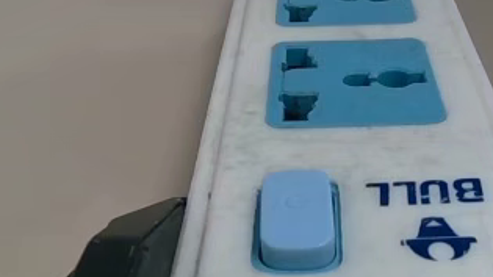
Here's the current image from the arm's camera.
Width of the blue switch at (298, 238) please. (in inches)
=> 0.4in
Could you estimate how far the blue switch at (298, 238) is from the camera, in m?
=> 0.083m
